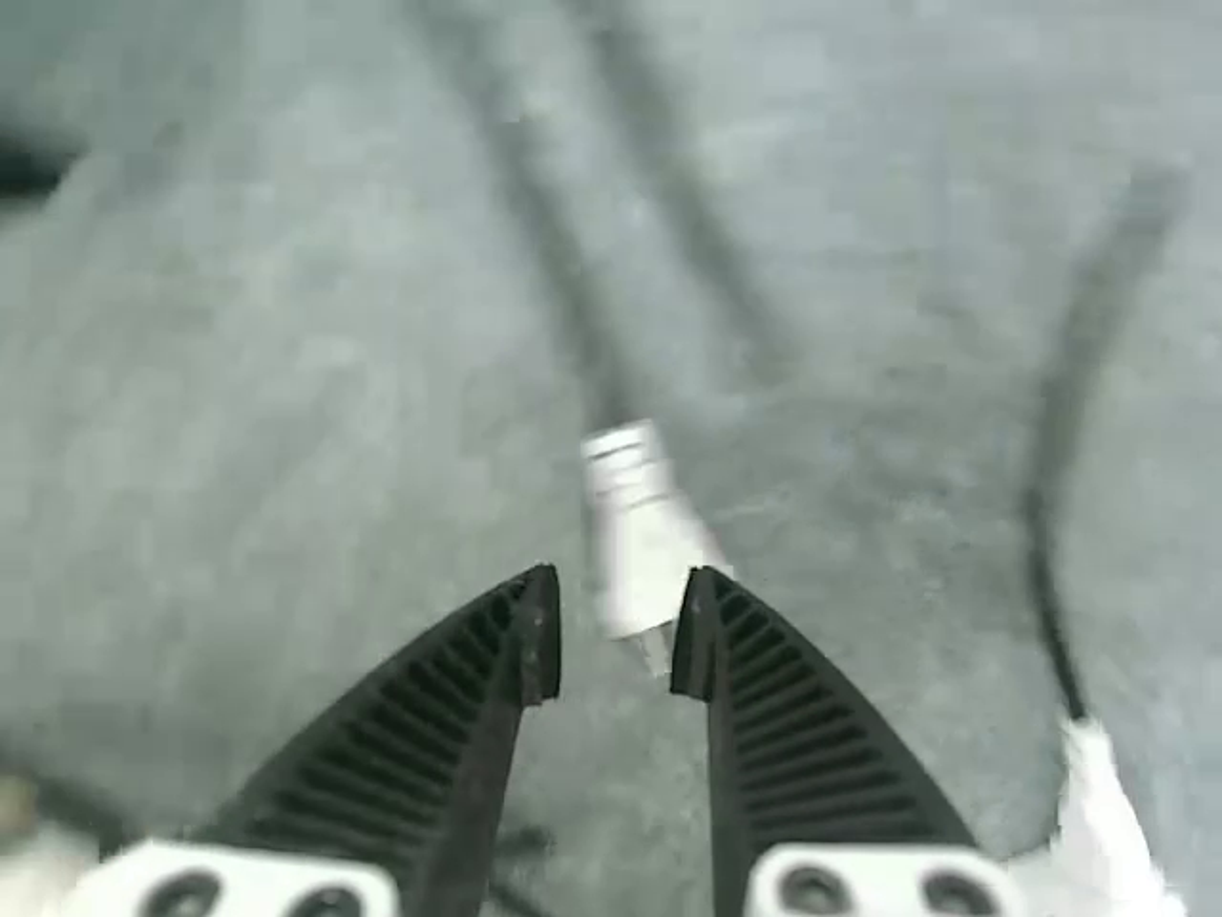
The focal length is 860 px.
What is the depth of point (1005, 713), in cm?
20.3
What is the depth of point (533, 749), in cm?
18.2
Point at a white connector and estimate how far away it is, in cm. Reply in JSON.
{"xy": [652, 535], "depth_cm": 17.1}
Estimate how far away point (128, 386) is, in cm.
15.3
